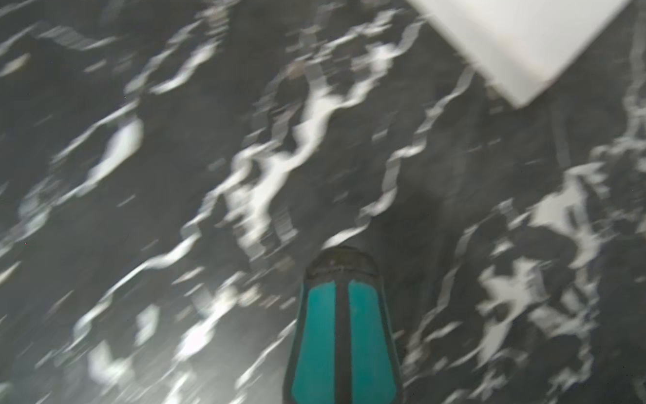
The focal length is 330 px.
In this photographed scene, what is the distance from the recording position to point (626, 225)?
0.392ft

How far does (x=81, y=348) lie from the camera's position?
0.127 m

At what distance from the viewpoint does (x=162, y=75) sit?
0.140 meters

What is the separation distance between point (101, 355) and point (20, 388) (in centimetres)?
3.3

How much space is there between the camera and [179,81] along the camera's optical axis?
0.139 meters

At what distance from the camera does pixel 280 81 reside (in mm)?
136

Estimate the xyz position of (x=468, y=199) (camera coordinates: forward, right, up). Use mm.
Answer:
(125, 57, 1)

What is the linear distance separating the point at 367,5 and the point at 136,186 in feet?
0.372

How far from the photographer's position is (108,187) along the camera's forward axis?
135 mm

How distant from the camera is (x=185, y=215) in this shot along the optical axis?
0.431ft

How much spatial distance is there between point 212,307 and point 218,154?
55mm

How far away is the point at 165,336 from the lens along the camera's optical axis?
0.411 ft

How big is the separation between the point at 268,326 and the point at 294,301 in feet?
0.044

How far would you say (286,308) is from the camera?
124mm

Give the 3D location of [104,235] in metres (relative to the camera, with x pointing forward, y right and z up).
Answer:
(0.132, -0.085, -0.013)

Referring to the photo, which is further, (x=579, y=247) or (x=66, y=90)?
(x=66, y=90)

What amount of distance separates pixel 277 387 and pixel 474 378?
0.075m

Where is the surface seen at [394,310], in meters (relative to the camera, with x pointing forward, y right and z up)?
(0.121, 0.027, -0.039)

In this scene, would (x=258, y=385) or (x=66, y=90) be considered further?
(x=66, y=90)

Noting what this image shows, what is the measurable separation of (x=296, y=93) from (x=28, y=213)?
11.4cm

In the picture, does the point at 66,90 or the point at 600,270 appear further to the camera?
the point at 66,90
